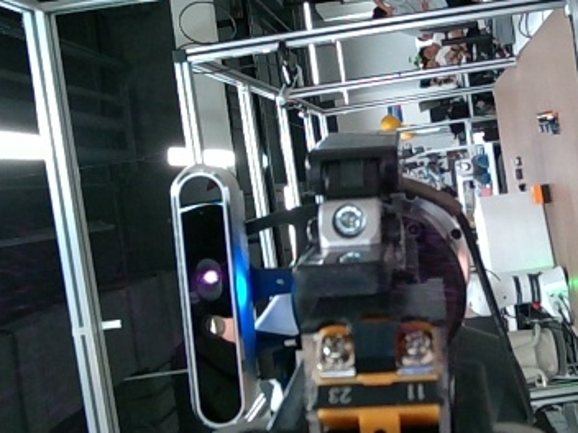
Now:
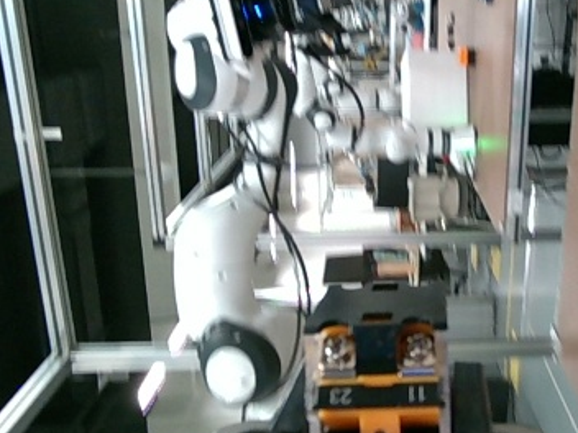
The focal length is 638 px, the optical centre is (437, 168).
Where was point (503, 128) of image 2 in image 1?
out of view
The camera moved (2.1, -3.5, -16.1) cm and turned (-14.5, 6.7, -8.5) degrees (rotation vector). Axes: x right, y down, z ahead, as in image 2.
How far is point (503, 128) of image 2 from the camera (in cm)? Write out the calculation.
Same point in image 1: out of view, so can't triangulate
Depth by eye ≈ 221.9 cm
